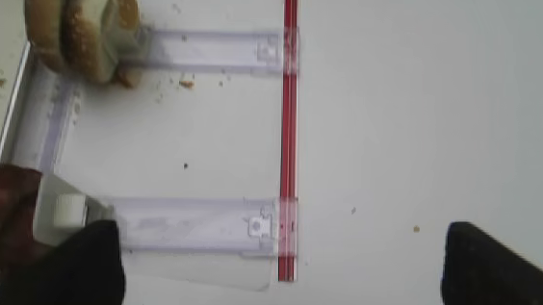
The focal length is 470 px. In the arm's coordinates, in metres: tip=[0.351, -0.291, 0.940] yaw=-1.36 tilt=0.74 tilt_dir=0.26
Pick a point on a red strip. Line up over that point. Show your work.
Red strip: at (288, 132)
Spot straight below the gripper: (291, 286)
Gap right in the image ~ -0.002 m
Gap up in the image ~ 0.105 m
Image right, in the arm's axes = (cos(yaw), sin(yaw)) = (cos(-1.36), sin(-1.36)) = (0.209, -0.978)
Image up, in the arm's axes = (-sin(yaw), cos(yaw)) = (0.978, 0.209)
Move = gap right * image right + gap up * image up = -0.002 * (0.209, -0.978) + 0.105 * (0.978, 0.209) = (0.102, 0.024) m
Goal = tip + move = (0.351, -0.291) + (0.102, 0.024) = (0.453, -0.267) m
Length of the move = sqrt(0.102**2 + 0.024**2) = 0.105 m
Lined up to begin with (within 0.02 m)? 0.105 >= 0.02, so no
